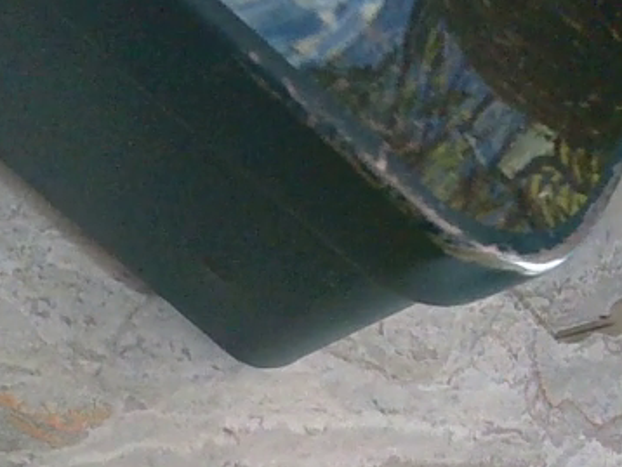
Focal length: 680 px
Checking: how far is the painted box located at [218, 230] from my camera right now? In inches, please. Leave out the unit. 3.7
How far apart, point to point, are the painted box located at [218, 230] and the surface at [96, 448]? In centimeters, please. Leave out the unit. 5.5
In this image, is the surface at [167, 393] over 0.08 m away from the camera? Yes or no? Yes.
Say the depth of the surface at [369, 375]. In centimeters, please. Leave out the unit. 15.3
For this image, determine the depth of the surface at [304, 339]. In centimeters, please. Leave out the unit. 10.9
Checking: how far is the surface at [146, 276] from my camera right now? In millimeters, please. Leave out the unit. 127
